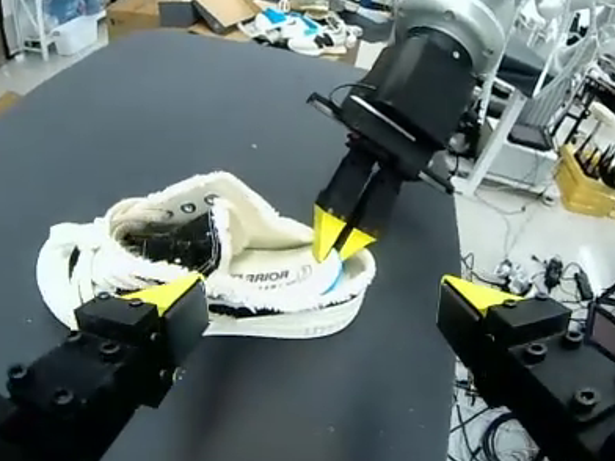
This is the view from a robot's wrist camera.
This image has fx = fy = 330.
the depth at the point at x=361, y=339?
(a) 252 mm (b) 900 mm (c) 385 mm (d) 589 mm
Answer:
a
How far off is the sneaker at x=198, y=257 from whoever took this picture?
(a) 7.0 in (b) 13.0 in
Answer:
a
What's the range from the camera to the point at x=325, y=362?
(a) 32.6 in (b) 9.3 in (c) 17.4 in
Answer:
b
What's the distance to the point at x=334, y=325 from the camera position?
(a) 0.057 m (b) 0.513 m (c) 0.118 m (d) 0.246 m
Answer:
d
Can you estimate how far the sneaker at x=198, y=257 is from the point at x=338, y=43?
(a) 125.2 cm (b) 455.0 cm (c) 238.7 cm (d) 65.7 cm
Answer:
a
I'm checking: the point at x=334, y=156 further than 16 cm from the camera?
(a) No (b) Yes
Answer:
b
